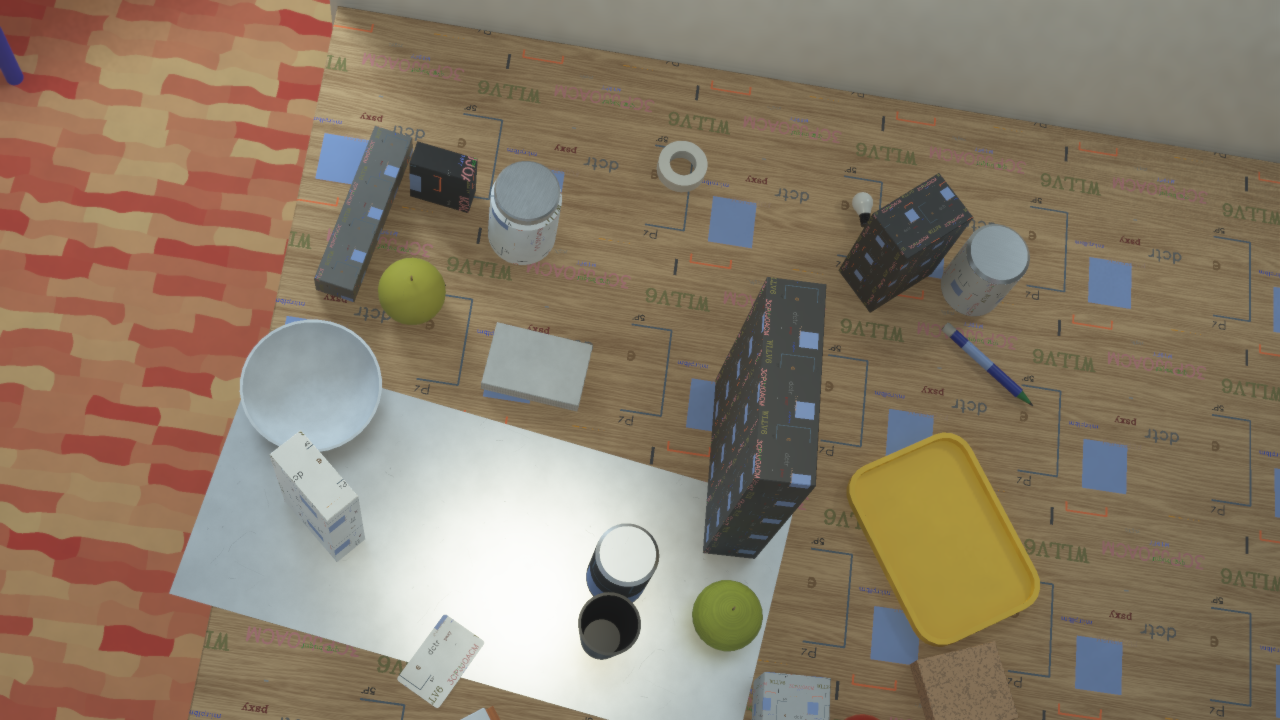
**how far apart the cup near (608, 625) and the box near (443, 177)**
Around 0.53 meters.

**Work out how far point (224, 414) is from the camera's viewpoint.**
Around 2.61 meters.

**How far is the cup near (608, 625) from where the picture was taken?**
Around 1.82 meters.

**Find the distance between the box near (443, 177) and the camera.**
Around 1.89 meters.

